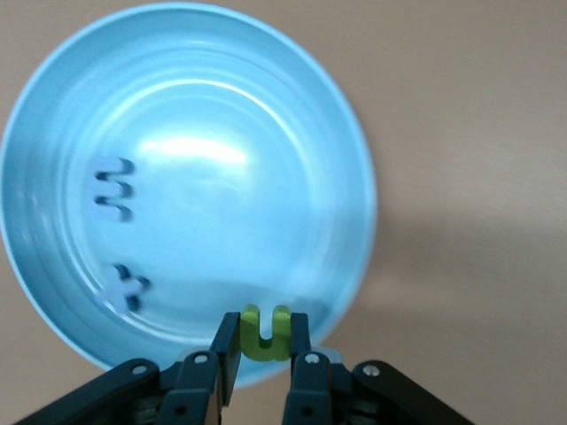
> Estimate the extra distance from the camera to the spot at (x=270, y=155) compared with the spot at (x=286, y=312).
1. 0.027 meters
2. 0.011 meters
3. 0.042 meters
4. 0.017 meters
3.
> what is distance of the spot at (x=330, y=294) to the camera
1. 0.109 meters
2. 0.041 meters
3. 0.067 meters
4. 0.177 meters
4.
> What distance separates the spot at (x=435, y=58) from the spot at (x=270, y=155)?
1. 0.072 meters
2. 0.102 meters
2.
